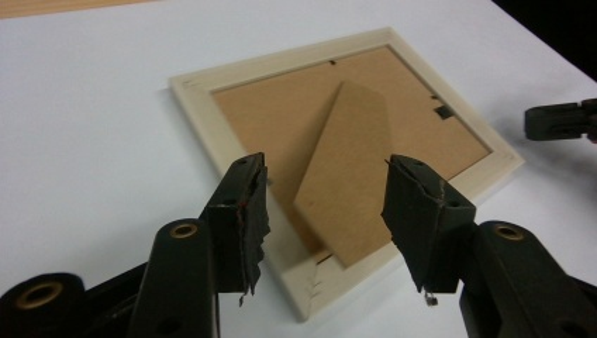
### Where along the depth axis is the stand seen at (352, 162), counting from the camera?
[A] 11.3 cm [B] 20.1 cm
[B] 20.1 cm

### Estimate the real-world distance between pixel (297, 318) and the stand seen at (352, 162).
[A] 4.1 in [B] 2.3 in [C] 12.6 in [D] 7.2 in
[A] 4.1 in

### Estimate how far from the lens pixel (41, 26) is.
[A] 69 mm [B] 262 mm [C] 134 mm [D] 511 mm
[B] 262 mm

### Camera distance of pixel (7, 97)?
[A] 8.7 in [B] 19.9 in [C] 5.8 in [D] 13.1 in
[A] 8.7 in

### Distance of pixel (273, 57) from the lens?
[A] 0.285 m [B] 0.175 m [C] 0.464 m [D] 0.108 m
[A] 0.285 m

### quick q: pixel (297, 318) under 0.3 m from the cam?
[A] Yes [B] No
[A] Yes

